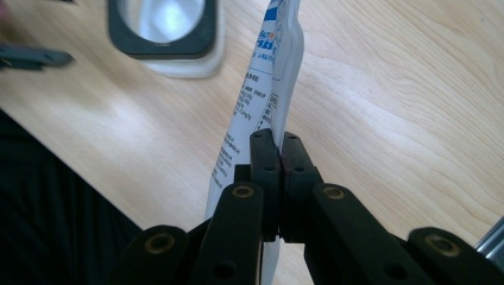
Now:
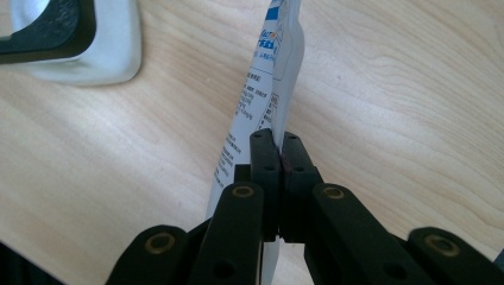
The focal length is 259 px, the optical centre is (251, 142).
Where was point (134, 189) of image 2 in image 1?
[204, 161]
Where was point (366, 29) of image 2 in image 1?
[395, 56]
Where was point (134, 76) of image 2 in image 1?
[215, 74]
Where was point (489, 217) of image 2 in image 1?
[474, 211]
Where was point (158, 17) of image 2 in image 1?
[237, 30]
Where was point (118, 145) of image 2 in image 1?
[195, 125]
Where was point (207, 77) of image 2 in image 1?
hidden
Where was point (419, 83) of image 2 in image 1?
[430, 102]
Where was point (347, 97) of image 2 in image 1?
[374, 107]
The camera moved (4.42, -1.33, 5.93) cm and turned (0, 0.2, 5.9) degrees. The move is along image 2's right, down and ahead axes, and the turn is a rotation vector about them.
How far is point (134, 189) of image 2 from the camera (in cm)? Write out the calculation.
In image 1: (204, 161)
Lens distortion: small
With the camera's turn undone = (204, 161) rotated by (0, -0.2, -5.9) degrees = (205, 166)
Parallax in x = 205 - 134 = 71 px
Pixels from centre = 205 - 251 = -46 px
Depth = (focal length × move right - pixels from centre × move ahead) / parallax = (259 × 4.42 - (-46) × 5.93) / 71 = (1144.78 - (-272.78)) / 71 = 1417.56 / 71 = 20.0 cm
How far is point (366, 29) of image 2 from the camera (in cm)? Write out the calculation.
In image 1: (395, 56)
Lens distortion: small
With the camera's turn undone = (395, 56) rotated by (0, -0.2, -5.9) degrees = (384, 42)
Parallax in x = 384 - 366 = 18 px
Pixels from centre = 384 - 251 = 133 px
Depth = (focal length × move right - pixels from centre × move ahead) / parallax = (259 × 4.42 - 133 × 5.93) / 18 = (1144.78 - 788.69) / 18 = 356.09 / 18 = 19.8 cm
